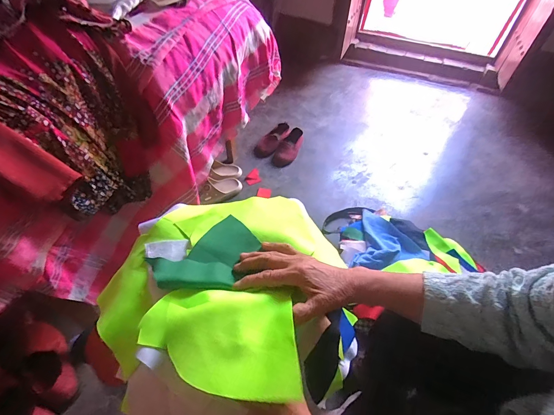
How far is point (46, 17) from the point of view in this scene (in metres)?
0.53

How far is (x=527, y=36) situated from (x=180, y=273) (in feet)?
7.91

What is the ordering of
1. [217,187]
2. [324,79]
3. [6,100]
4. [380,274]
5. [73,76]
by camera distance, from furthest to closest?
[324,79]
[217,187]
[73,76]
[6,100]
[380,274]

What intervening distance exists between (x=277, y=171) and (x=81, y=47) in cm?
85.4

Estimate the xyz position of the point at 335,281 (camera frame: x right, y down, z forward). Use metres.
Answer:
(0.071, 0.090, 0.369)

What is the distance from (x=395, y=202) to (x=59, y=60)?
44.39 inches

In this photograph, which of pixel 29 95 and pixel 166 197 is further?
pixel 166 197

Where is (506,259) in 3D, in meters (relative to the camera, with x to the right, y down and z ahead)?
(0.791, 0.180, 1.037)

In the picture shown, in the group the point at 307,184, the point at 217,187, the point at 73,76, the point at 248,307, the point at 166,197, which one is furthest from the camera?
the point at 307,184

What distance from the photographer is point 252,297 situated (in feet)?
1.15

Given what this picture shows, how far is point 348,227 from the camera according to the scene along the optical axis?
1.02 m

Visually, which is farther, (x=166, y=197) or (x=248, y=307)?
(x=166, y=197)

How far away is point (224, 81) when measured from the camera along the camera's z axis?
779mm

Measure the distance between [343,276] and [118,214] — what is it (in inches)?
20.53

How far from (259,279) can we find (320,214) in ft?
2.61

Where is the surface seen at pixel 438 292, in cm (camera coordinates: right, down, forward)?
(19.5, 10.3, 36.4)

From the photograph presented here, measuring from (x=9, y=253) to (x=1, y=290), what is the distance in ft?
0.29

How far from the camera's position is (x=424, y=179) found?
4.346 feet

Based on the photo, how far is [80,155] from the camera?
0.52m

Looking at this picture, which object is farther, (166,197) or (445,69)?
(445,69)

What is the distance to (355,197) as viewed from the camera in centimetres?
123.1

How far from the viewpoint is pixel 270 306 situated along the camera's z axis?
1.132 feet

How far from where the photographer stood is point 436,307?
36.1 centimetres
